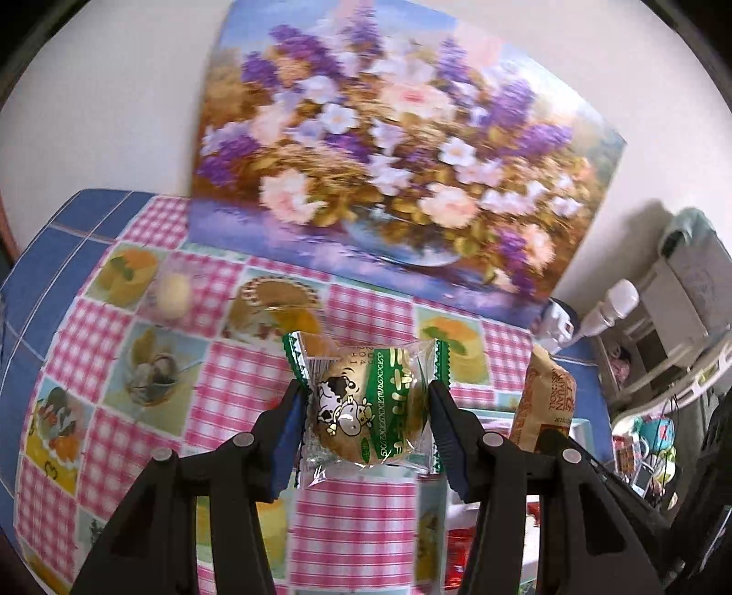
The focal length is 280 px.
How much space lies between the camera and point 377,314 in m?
0.38

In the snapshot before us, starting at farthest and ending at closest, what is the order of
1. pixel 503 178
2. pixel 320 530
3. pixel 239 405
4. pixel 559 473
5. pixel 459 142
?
pixel 503 178
pixel 459 142
pixel 239 405
pixel 320 530
pixel 559 473

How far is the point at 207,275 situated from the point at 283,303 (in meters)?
0.12

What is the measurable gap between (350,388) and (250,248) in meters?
0.33

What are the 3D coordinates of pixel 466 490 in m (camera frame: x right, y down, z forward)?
(0.028, 0.049, 0.064)

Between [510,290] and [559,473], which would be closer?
[559,473]

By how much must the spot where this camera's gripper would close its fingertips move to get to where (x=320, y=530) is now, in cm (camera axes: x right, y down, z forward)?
(-4.2, 17.2, 7.7)

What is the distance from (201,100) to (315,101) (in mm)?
233

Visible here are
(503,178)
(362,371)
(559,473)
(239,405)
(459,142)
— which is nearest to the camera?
(559,473)

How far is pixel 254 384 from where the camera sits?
277 millimetres

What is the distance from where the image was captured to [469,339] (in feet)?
1.31

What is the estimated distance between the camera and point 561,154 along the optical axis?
0.879ft

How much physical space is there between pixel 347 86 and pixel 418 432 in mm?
340

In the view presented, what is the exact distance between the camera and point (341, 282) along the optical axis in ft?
1.30

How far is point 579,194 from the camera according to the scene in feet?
0.98

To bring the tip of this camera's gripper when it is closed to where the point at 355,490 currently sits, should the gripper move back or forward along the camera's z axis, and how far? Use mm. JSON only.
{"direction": "forward", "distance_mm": 111}

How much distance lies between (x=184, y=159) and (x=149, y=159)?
9.1cm

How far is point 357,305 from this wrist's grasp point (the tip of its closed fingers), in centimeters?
25.0

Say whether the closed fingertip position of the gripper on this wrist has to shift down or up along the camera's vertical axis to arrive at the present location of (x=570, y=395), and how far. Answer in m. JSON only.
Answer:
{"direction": "down", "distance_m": 0.022}

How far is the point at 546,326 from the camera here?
17.76 inches

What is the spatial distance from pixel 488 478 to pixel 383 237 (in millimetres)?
332

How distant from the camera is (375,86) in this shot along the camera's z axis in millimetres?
242

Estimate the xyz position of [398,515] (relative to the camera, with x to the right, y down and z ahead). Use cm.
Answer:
(3.4, 20.7, 23.4)

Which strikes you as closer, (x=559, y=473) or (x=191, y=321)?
(x=559, y=473)

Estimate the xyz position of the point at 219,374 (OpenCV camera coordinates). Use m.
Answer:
(-0.157, 0.065, 0.271)

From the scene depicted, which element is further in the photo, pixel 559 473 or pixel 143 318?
pixel 143 318

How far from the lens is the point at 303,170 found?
1.008ft
